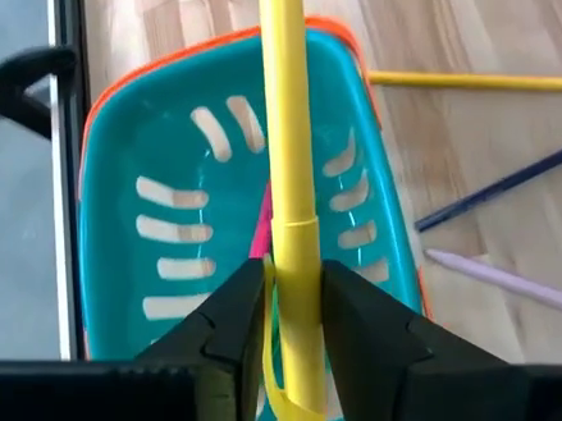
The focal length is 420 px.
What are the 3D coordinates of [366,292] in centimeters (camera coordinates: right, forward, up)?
(1.7, 8.4, -1.6)

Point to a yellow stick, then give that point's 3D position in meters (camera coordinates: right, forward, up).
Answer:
[282, 115], at (0.000, 0.098, 0.022)

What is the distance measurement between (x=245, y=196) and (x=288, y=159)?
0.21m

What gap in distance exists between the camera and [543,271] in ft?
0.81

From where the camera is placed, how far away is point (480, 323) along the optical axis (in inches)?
9.85

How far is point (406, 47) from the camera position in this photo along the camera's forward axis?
300 mm

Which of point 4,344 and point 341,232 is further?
point 4,344

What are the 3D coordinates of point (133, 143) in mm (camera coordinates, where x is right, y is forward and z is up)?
(-93, 256, 42)

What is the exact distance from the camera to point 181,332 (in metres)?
0.07

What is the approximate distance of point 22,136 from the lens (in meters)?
1.53

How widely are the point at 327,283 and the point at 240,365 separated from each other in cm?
3.5

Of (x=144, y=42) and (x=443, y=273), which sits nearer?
(x=443, y=273)

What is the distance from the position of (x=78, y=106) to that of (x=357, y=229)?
0.847ft

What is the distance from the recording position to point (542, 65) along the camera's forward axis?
0.901 ft

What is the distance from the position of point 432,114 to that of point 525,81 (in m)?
0.06

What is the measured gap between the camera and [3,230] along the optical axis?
4.766 ft

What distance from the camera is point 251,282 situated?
0.09 m

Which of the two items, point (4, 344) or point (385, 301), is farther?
point (4, 344)
